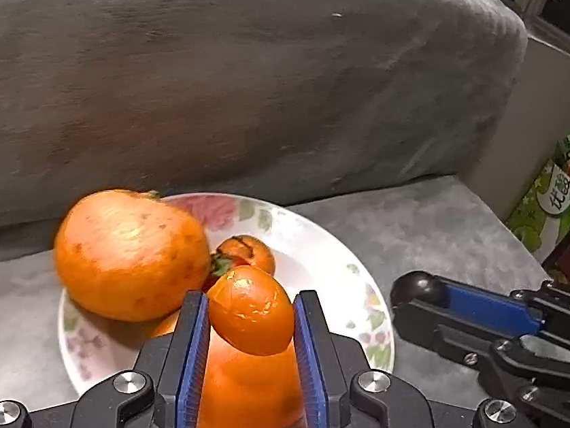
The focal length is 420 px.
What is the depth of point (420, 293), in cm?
16.6
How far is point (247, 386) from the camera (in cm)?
15.2
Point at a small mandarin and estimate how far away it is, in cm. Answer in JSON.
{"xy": [250, 311], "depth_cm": 11.4}
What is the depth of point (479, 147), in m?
0.45
